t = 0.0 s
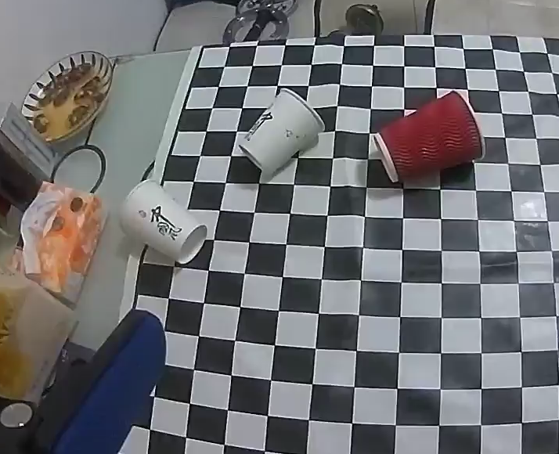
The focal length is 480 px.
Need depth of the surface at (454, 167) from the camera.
approx. 55.4 cm
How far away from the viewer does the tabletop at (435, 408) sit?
approx. 45.0 cm
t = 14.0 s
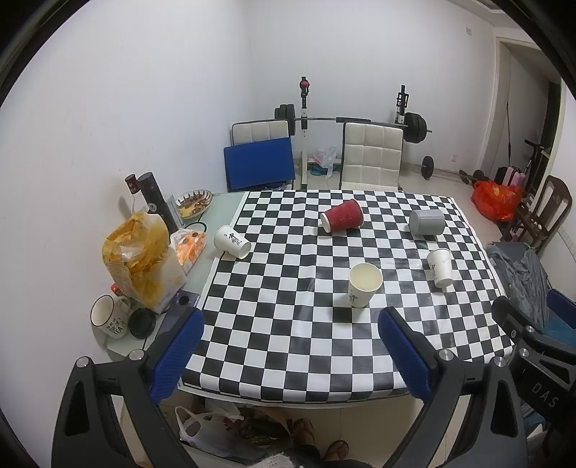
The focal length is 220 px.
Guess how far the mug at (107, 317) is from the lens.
approx. 41.0 cm
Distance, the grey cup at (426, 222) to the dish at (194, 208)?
approx. 80.0 cm
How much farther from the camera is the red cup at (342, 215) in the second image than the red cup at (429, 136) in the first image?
11.3 cm
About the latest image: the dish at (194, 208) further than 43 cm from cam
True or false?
true
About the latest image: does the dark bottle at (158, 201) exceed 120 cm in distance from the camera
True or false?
false
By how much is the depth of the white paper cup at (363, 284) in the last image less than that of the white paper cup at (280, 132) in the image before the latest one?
12.4 cm
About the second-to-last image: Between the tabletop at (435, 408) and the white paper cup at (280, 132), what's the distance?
approx. 35.1 cm
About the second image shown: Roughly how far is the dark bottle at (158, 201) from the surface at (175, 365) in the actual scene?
approx. 59.1 cm
